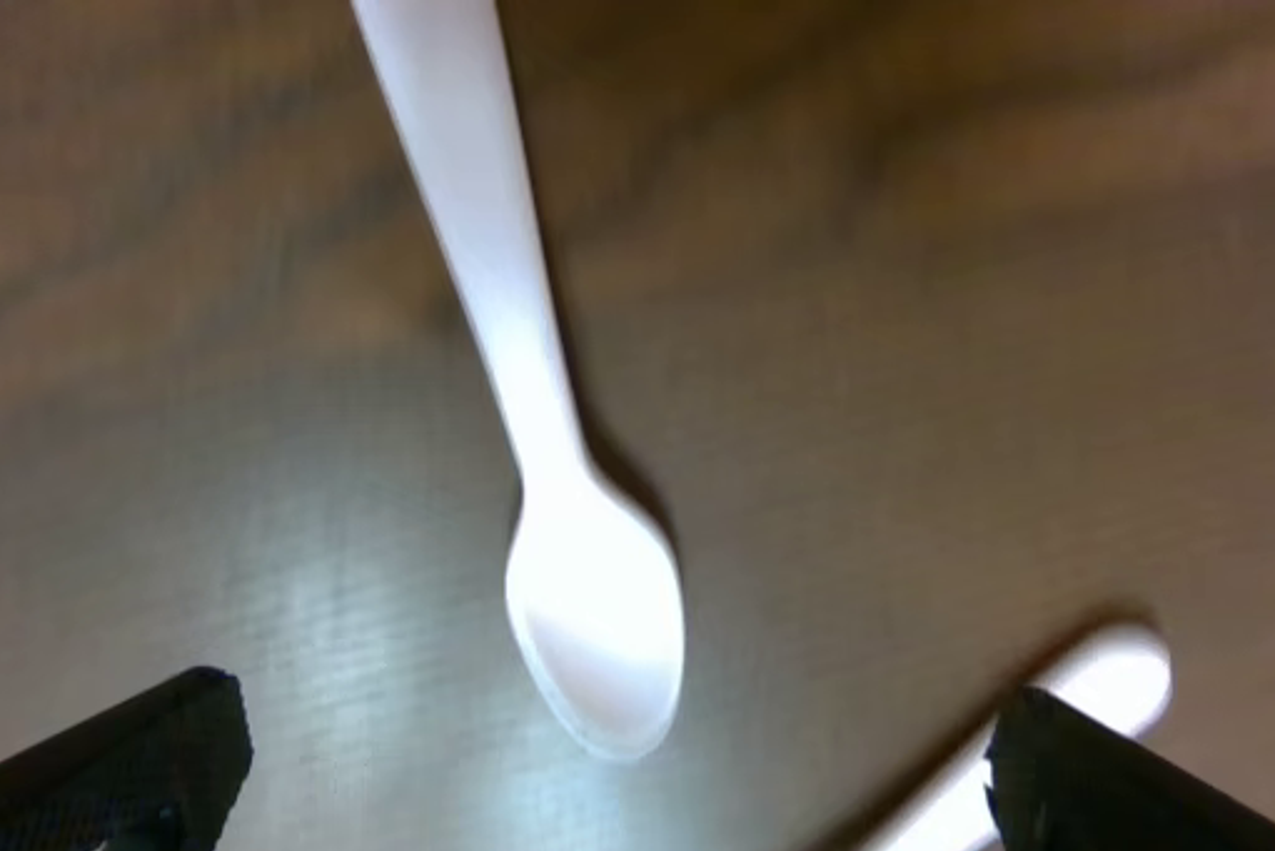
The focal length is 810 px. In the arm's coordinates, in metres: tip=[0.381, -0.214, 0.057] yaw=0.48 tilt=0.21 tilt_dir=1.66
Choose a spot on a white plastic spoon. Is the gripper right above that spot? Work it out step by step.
White plastic spoon: at (595, 577)
Spot straight below the gripper: (586, 553)
Offset right in the picture ≈ 0.002 m
Offset up in the picture ≈ -0.005 m
Picture right, in the arm's axes = (cos(yaw), sin(yaw)) = (cos(0.48), sin(0.48)) = (0.887, 0.462)
Picture up, in the arm's axes = (-sin(yaw), cos(yaw)) = (-0.462, 0.887)
Move = offset right * picture right + offset up * picture up = 0.002 * (0.887, 0.462) + (-0.005) * (-0.462, 0.887) = (0.004, -0.004) m
Target = tip + move = (0.381, -0.214) + (0.004, -0.004) = (0.385, -0.218) m
Length of the move = sqrt(0.004^2 + (-0.004)^2) = 0.006 m
Lined up (within 0.02 m)? 0.006 < 0.02, so yes
